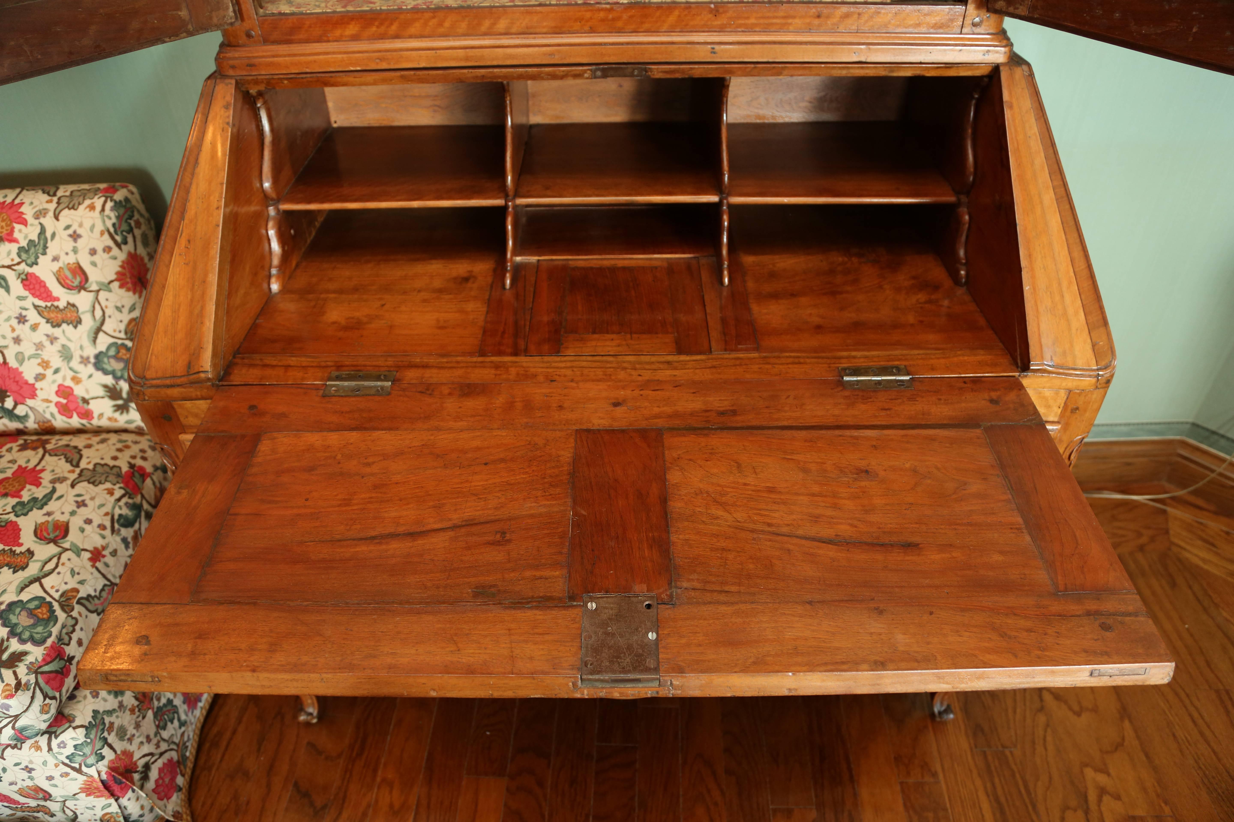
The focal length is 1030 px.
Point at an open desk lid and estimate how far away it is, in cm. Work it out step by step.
Location: (628, 518)
Edge pixels: (140, 547), (1110, 547)
Apparent size = 1110 - 140 = 970 px
Actual size: about 91.0 cm
Distance = focal length * actual size / apparent size = 1030 * 91.0 / 970 = 96.6 cm
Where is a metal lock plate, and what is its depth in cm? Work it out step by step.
Location: (620, 641)
Edge pixels: (618, 687), (621, 594)
Apparent size = sqrt((621 - 618)^2 + (687 - 594)^2) = 93 px
Actual size: about 8.1 cm
Distance = focal length * actual size / apparent size = 1030 * 8.1 / 93 = 89.7 cm
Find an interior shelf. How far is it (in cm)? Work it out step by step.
Location: (829, 164)
Edge pixels: (728, 154), (941, 174)
Apparent size = sqrt((941 - 728)^2 + (174 - 154)^2) = 214 px
Actual size: about 26.8 cm
Distance = focal length * actual size / apparent size = 1030 * 26.8 / 214 = 129.0 cm
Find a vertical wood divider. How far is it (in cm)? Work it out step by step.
Location: (723, 181)
Edge pixels: (723, 285), (726, 78)
Apparent size = sqrt((726 - 723)^2 + (285 - 78)^2) = 207 px
Actual size: about 24.7 cm
Distance = focal length * actual size / apparent size = 1030 * 24.7 / 207 = 122.9 cm
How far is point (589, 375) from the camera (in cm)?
114.3
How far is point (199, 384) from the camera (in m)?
1.123
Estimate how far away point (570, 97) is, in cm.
141.9
